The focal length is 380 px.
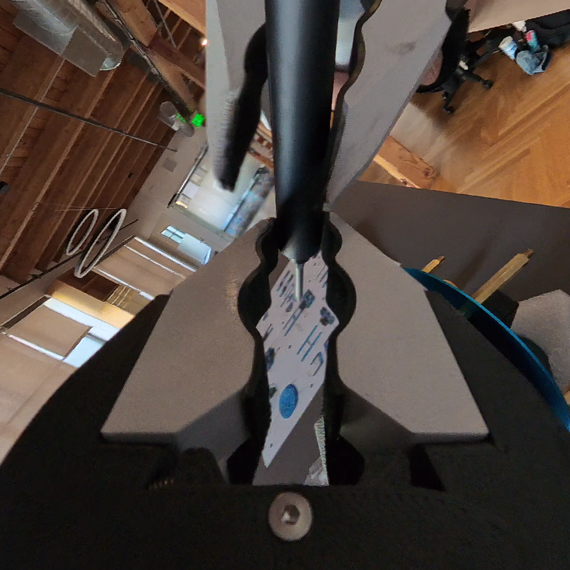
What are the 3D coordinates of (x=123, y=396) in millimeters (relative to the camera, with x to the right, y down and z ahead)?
(-30, 20, 74)

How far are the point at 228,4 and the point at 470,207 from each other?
1.065 feet

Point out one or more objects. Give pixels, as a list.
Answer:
- blue disc [485, 319]

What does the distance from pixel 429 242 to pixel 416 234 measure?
0.103ft

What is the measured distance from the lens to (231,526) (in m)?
0.05

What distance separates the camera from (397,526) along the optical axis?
51mm

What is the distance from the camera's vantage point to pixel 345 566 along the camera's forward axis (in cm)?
4.8

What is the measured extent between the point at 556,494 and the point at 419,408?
2.2 cm

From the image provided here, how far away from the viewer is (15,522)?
0.06 metres

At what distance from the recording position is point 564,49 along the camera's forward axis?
7.366 feet

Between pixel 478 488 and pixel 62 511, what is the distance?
0.06 meters

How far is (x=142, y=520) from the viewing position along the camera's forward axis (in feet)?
0.18

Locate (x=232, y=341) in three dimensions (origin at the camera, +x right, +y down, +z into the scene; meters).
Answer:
(-0.011, 0.012, 0.084)

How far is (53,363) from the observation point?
5180 millimetres

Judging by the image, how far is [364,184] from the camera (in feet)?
2.17
